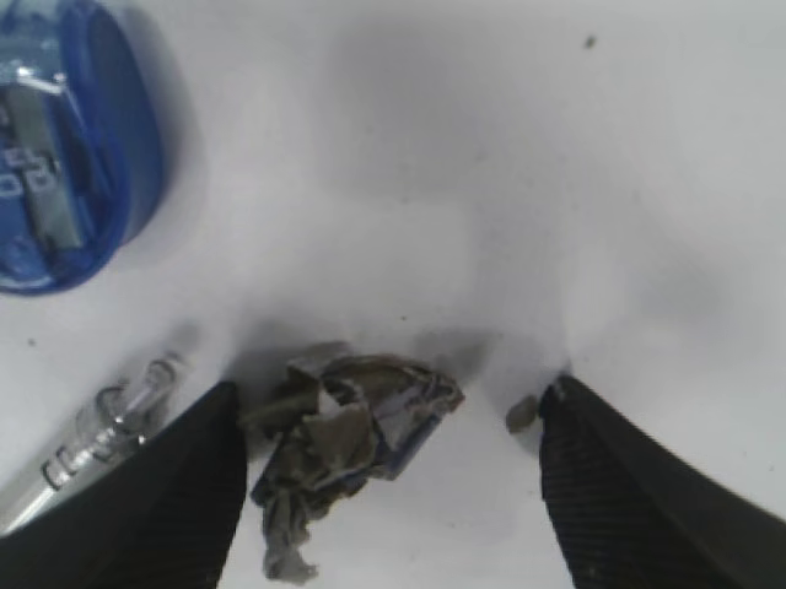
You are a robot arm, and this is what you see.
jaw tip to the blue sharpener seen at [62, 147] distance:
2.9 in
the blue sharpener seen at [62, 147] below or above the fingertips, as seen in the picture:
above
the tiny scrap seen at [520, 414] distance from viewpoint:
4.8 in
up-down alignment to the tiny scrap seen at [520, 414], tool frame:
0.1 in down
